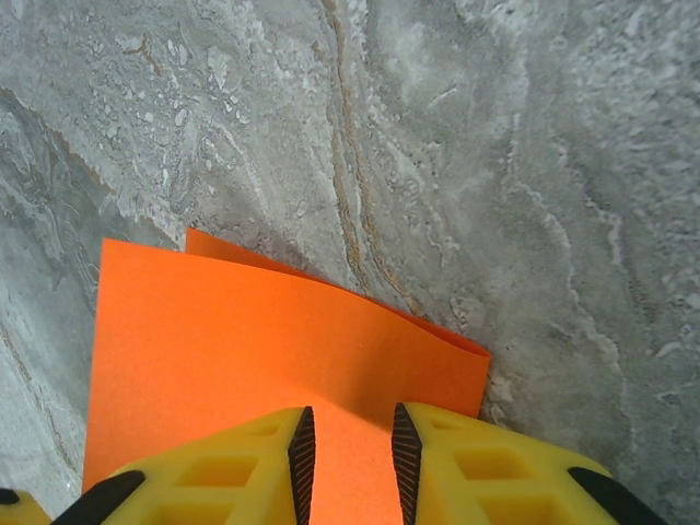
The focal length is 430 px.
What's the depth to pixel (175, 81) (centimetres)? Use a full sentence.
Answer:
From the lens, pixel (175, 81) is about 12.3 cm away.
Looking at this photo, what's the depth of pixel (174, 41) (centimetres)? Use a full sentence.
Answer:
In camera coordinates, pixel (174, 41) has a depth of 12.1 cm.
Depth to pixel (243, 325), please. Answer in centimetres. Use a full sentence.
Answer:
The camera is separated from pixel (243, 325) by 11.8 cm.
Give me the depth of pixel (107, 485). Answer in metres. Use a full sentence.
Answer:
In camera coordinates, pixel (107, 485) has a depth of 0.060 m.
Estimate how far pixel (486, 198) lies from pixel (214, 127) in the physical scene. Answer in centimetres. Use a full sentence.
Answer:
The straight-line distance between pixel (214, 127) and pixel (486, 198) is 7.7 cm.
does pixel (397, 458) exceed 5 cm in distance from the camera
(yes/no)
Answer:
Yes.
